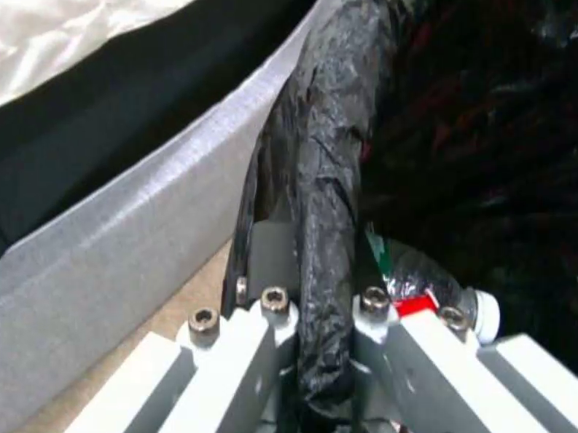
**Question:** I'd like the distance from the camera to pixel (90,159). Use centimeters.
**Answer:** ~38.0 centimeters

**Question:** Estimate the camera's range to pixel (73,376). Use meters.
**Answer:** ~0.466 meters

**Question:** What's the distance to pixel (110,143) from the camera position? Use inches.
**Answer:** ~15.4 inches

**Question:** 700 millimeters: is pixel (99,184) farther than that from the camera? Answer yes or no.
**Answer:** no

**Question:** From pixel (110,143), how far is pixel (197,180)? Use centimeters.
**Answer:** ~12.5 centimeters

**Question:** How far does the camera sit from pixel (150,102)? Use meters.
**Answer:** ~0.415 meters

